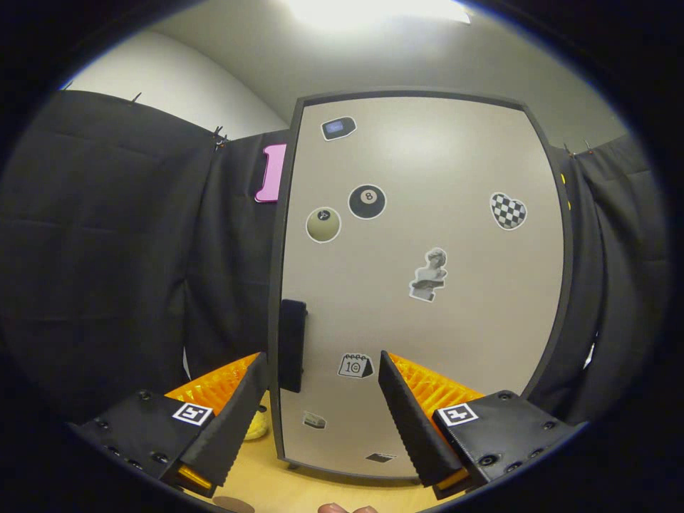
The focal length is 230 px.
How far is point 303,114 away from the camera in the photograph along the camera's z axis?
303 mm

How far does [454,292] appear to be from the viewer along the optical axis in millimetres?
223

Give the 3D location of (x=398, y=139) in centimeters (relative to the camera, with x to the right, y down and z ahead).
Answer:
(7.5, -17.0, 25.1)

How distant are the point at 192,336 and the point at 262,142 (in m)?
1.094

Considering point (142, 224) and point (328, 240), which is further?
point (142, 224)

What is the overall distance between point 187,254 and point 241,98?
2137mm

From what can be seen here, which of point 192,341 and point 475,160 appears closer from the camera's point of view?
point 475,160

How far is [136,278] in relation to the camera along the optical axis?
30.49 inches

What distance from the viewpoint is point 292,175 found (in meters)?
0.298

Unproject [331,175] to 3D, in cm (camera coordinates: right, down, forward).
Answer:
(-1.2, -11.8, 27.7)

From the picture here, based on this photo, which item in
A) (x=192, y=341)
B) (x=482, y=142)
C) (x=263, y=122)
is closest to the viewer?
(x=482, y=142)

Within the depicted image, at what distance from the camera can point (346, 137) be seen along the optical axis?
275 mm

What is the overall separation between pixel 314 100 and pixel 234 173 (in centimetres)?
78.8

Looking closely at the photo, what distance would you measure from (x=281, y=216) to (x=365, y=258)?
0.424 feet

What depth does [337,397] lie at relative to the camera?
252 mm

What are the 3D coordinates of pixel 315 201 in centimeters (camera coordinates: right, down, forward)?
(-3.2, -8.0, 28.1)

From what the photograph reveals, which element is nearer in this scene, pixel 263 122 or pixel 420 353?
pixel 420 353

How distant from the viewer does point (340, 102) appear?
0.283 metres

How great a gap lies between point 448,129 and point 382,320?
0.284 metres

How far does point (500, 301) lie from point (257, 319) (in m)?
0.841

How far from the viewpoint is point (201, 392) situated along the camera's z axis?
2.94 inches

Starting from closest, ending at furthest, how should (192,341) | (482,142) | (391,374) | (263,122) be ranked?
(391,374) < (482,142) < (192,341) < (263,122)

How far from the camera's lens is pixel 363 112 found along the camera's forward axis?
269 millimetres
